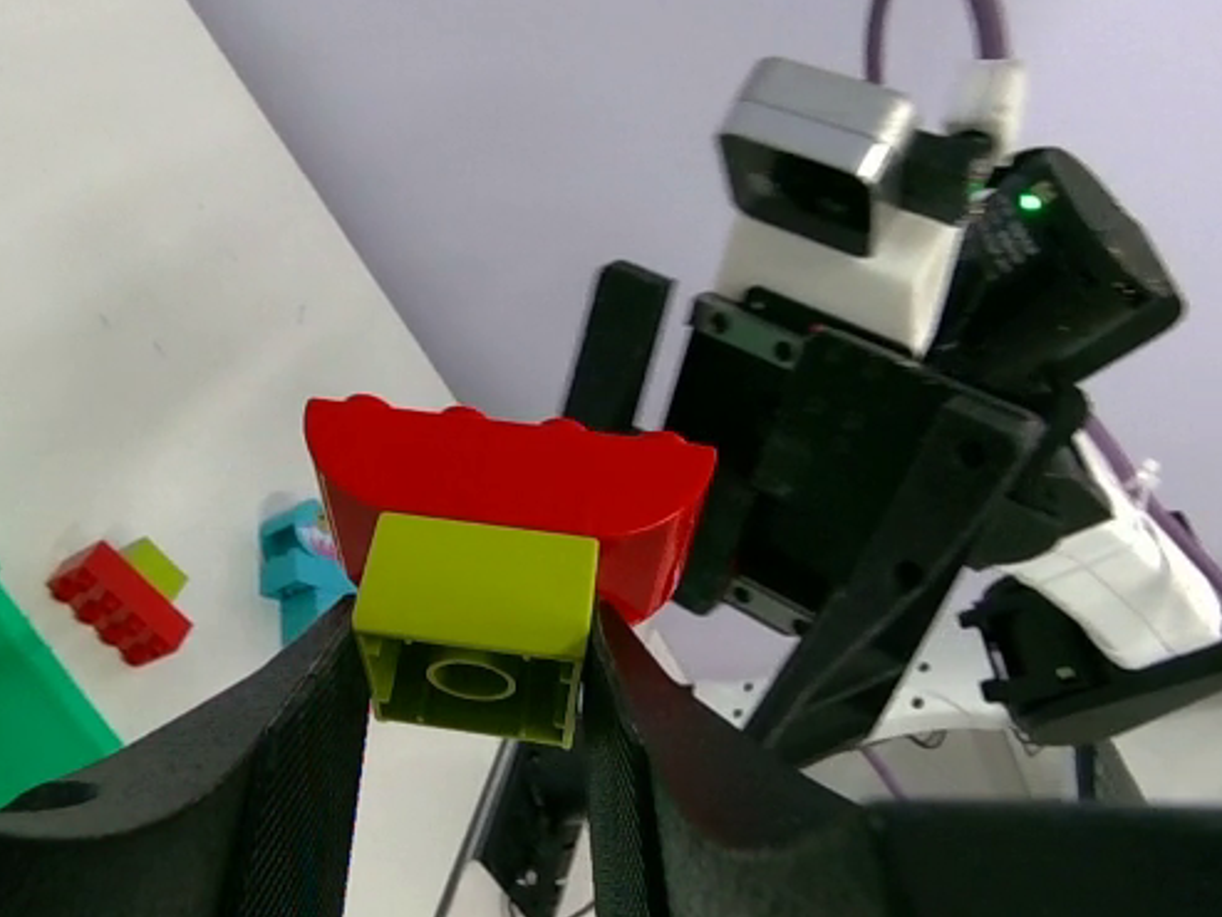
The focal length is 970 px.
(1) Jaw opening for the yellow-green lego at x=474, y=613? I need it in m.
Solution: About 0.031 metres
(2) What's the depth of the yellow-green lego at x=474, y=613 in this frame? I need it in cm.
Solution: About 12.9 centimetres
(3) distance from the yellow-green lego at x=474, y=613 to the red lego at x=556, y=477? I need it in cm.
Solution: About 2.6 centimetres
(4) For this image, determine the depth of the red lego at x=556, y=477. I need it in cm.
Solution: About 14.3 centimetres
